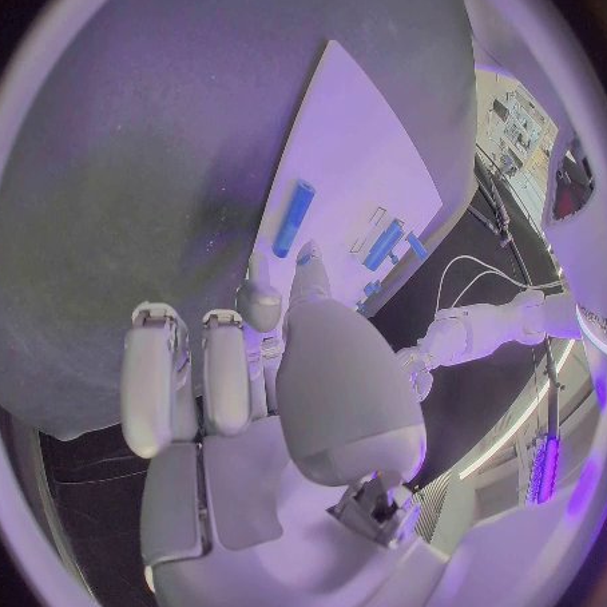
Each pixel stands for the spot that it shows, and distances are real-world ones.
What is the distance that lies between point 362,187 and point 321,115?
0.082 m

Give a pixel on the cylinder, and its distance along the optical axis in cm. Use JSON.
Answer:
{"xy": [296, 215], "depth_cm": 11.7}

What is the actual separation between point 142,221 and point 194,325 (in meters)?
0.112

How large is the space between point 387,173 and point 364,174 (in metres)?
0.036

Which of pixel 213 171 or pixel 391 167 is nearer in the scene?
pixel 213 171

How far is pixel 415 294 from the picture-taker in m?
0.760

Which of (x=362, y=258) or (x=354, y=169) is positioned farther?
(x=362, y=258)

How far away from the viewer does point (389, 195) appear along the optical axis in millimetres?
185

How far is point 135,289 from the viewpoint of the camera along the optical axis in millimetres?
96

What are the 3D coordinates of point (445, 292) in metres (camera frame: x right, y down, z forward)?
(0.641, -0.043, 0.664)

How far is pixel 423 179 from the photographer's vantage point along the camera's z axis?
198mm

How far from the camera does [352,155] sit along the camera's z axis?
0.395ft

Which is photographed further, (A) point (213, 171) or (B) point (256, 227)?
(B) point (256, 227)

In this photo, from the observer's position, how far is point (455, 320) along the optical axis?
346 millimetres

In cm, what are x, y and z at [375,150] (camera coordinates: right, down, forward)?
(6.2, -10.5, 12.6)

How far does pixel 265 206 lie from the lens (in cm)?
12.1

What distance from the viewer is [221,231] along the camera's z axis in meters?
0.114

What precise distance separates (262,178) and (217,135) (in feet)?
0.127
